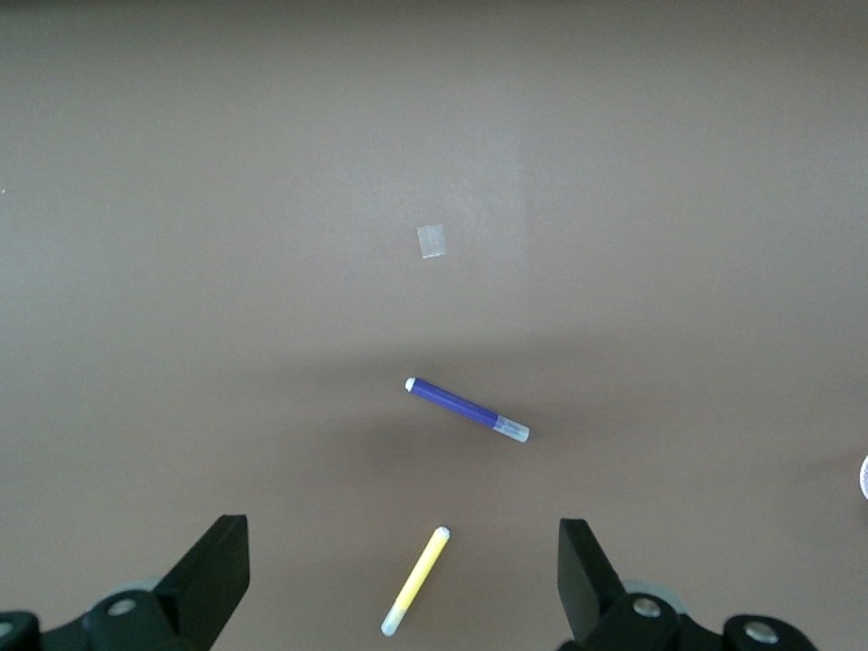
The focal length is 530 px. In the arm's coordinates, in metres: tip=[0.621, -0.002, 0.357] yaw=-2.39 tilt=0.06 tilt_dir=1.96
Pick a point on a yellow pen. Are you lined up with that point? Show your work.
Yellow pen: pixel (415, 581)
Spot straight below the gripper: (436, 340)
Offset right in the image ≈ -0.026 m
Offset up in the image ≈ -0.250 m
Image right, in the arm's axes = (cos(yaw), sin(yaw)) = (cos(-2.39), sin(-2.39)) = (-0.731, -0.683)
Image up, in the arm's axes = (-sin(yaw), cos(yaw)) = (0.683, -0.731)
Move = offset right × image right + offset up × image up = -0.026 × (-0.731, -0.683) + (-0.250) × (0.683, -0.731) = (-0.152, 0.201) m
Target = tip + move = (0.621, -0.002) + (-0.152, 0.201) = (0.469, 0.199) m
Distance to move = √((-0.152)² + 0.201²) = 0.252 m
Lined up (within 0.02 m)? 0.252 ≥ 0.02, so no
